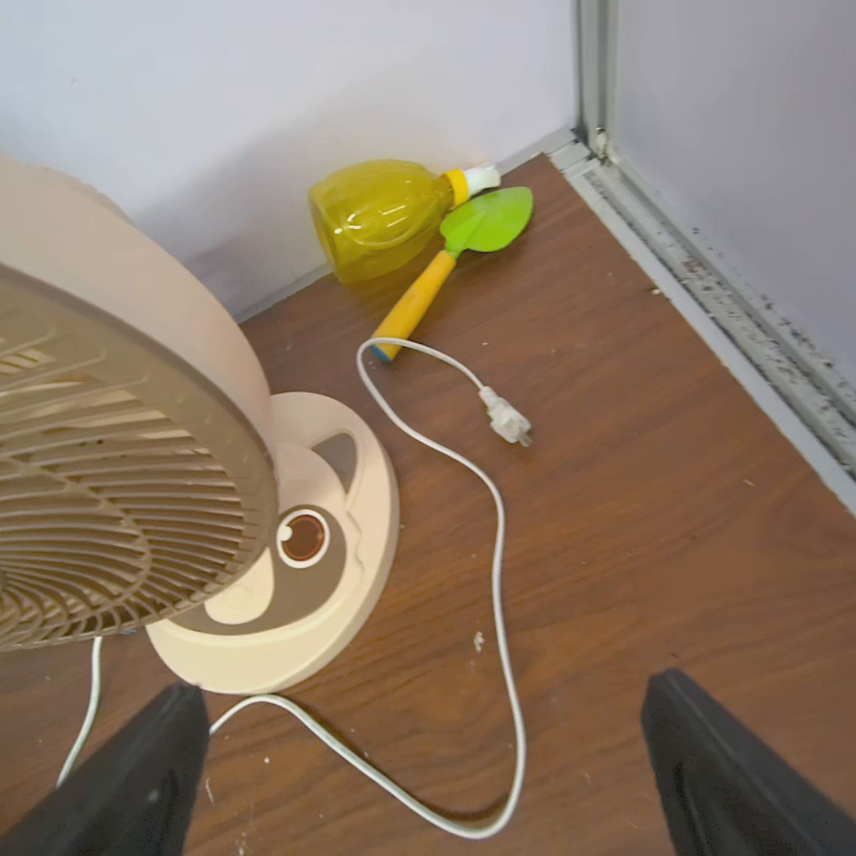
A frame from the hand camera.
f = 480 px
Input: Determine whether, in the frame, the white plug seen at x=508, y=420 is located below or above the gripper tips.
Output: The white plug seen at x=508, y=420 appears above the gripper tips in the frame.
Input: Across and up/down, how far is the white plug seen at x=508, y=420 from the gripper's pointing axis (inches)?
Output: The alignment correction needed for the white plug seen at x=508, y=420 in the gripper's own frame is 2.8 inches to the right and 2.2 inches down.
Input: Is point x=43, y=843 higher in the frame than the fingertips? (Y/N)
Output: N.
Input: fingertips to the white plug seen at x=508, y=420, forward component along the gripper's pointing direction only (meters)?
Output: Close to 0.240 meters.
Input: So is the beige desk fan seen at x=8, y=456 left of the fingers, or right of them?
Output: I'm going with left.
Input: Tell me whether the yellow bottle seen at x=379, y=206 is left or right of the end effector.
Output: Left, judging by the image.
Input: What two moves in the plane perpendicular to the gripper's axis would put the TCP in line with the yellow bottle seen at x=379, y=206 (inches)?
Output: In the gripper frame, pointing the fingers straight at the yellow bottle seen at x=379, y=206 calls for a shift of 0.8 inches to the left and 2.6 inches up.
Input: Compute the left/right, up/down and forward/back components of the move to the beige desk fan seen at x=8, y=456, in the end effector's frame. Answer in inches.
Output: It's 4.2 inches to the left, 1.0 inches up and 2.0 inches forward.
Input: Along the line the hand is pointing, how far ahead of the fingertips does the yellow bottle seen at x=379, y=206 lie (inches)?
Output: Roughly 14.9 inches.
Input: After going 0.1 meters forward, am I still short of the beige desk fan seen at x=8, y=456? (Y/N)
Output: N
